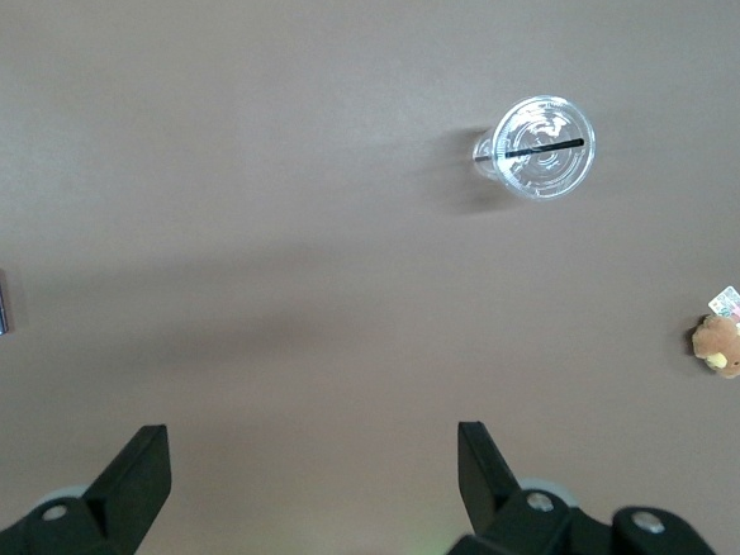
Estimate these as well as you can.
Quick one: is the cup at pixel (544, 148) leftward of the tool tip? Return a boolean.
False
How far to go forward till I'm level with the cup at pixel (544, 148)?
Around 31.1 centimeters.
